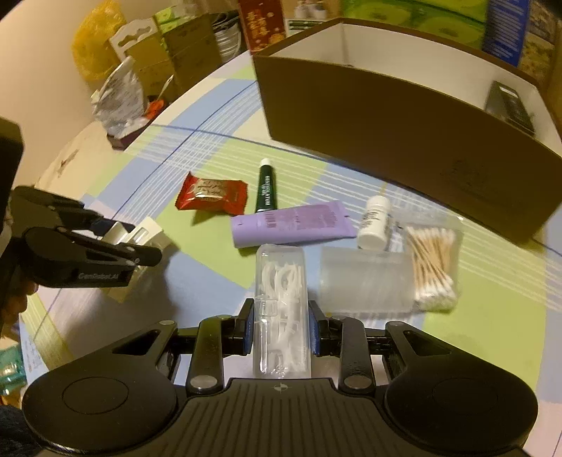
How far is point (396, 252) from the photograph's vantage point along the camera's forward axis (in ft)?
0.720

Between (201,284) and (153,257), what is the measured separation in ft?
0.169

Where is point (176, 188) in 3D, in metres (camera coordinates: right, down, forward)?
(-0.128, -0.068, 0.305)

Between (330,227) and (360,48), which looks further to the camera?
(360,48)

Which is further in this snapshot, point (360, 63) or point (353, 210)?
point (360, 63)

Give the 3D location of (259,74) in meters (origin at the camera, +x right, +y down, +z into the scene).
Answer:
(-0.022, -0.181, 0.240)

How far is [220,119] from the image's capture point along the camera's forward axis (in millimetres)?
373

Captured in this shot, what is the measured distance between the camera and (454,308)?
0.184 metres

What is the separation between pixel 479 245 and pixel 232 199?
258mm

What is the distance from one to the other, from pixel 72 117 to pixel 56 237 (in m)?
1.631

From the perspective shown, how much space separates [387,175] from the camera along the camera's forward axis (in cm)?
25.8

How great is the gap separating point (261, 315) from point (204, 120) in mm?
367

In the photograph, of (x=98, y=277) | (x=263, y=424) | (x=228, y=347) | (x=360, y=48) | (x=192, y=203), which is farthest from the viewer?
(x=360, y=48)

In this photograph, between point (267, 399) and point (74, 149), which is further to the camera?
point (74, 149)

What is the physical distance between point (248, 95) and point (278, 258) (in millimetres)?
374

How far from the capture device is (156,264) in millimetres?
225

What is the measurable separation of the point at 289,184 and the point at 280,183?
1.1cm

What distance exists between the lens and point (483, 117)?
0.139 metres

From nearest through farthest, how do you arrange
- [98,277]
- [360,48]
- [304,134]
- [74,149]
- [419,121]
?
[98,277]
[419,121]
[304,134]
[360,48]
[74,149]

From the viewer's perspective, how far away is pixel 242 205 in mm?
269

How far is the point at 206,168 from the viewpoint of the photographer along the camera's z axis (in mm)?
316

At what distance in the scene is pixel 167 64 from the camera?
0.858 meters

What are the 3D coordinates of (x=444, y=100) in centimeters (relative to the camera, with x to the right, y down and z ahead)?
(12.8, -11.1, 15.2)
